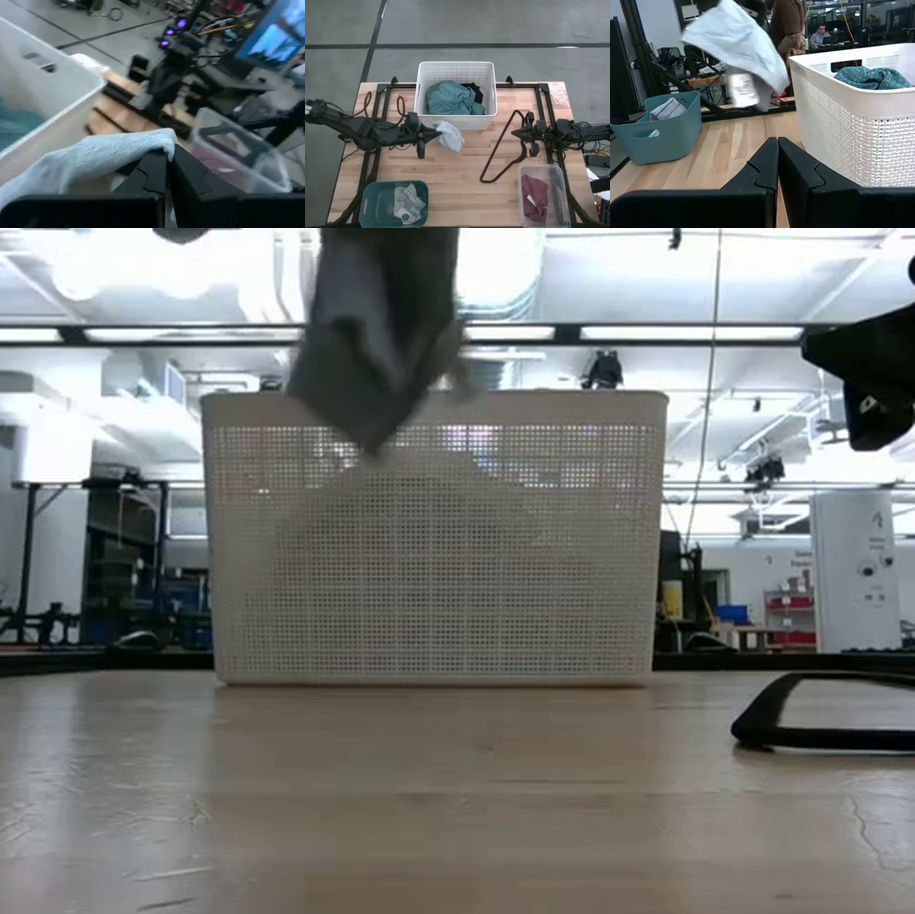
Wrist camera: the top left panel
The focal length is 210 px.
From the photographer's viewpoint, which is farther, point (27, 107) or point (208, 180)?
point (27, 107)

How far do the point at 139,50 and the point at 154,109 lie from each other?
3.039 m

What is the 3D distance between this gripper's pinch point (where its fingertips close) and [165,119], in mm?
625

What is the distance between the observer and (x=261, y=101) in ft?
3.787

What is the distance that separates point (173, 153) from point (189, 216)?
0.098 feet

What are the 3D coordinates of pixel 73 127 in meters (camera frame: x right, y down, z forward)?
(-0.129, 0.022, 0.331)

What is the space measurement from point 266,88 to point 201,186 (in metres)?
1.306

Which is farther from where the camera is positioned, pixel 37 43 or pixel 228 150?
pixel 228 150

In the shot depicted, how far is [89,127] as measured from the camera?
1.857 feet

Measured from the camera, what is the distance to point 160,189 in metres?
0.061

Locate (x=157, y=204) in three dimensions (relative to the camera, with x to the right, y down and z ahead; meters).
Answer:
(0.001, 0.016, 0.036)

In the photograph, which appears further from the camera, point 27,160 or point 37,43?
point 37,43

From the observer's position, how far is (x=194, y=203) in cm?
6.1

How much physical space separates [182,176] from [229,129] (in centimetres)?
59.3

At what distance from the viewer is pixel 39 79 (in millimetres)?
400

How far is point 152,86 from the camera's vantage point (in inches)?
18.21

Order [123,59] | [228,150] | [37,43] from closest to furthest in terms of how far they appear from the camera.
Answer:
[37,43]
[228,150]
[123,59]

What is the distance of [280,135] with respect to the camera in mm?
596

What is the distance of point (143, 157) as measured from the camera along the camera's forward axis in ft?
0.285

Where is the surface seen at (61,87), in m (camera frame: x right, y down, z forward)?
(-0.174, -0.050, 0.389)

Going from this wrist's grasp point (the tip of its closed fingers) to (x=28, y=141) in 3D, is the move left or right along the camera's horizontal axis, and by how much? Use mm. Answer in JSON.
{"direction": "left", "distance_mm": 138}

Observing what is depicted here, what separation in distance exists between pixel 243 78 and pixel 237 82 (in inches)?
4.21

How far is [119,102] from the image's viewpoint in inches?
28.13

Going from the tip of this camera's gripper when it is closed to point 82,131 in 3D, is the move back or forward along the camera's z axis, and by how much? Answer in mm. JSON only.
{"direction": "forward", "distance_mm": 296}

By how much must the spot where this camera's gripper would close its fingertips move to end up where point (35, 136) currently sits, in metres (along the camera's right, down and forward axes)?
(-0.136, 0.005, 0.113)

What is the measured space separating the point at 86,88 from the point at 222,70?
0.882 metres

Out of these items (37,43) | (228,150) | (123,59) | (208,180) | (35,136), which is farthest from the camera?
(123,59)
